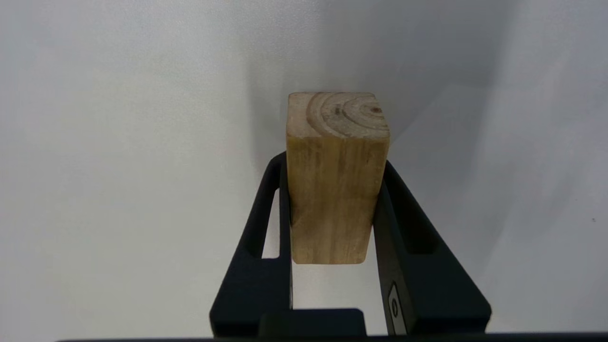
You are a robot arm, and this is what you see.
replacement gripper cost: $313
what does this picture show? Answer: A rectangular wooden block held between the two black fingers of a gripper, over a plain pale surface.
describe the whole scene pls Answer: A black two-finger gripper reaches in from the bottom of the frame with a light brown wooden block between its fingers. The block's end grain shows rings on its top face. Behind it is a plain whitish-grey surface with soft shadows and nothing else on it.
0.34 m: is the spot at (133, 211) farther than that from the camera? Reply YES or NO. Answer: NO.
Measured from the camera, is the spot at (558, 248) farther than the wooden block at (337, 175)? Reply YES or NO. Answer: YES.
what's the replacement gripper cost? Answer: $313
